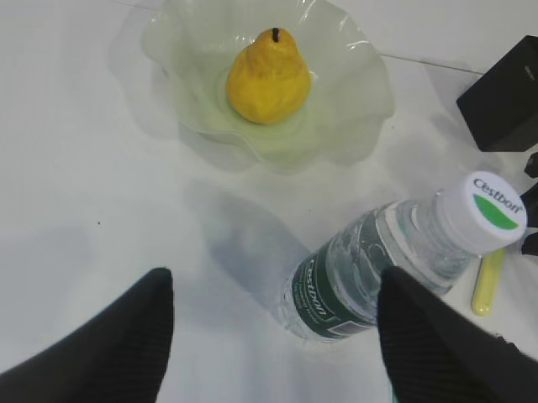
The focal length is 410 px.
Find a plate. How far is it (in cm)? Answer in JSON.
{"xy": [361, 101], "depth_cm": 39.6}
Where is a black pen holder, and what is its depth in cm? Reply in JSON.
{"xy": [509, 106], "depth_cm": 43.1}
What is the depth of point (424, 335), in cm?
8.9
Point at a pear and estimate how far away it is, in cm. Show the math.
Position in the image: (267, 78)
Endpoints: (235, 109), (299, 54)
Size in the image = √((299 - 235)² + (109 - 54)²) = 84 px
Real size ≈ 7.0 cm
Depth = focal length × real size / size in the image = 410 × 7.0 / 84 = 34.2 cm
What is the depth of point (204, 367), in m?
0.269
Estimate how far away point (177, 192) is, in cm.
32.1
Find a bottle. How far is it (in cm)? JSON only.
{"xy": [395, 252], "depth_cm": 19.7}
